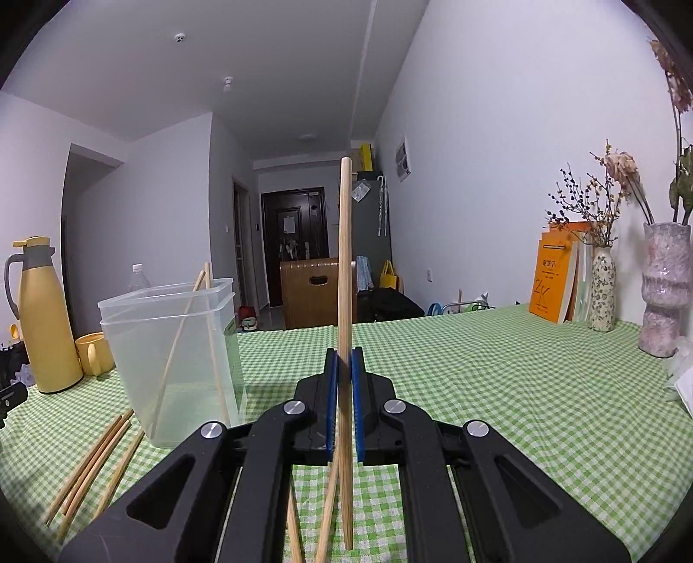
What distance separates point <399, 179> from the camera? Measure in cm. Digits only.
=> 247.0
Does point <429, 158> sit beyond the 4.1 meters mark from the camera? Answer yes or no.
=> no
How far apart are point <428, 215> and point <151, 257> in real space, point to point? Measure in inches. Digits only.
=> 116.0
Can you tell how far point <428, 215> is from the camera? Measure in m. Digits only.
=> 1.852
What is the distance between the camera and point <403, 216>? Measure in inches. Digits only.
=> 99.2
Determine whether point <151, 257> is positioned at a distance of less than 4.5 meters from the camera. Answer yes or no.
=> yes
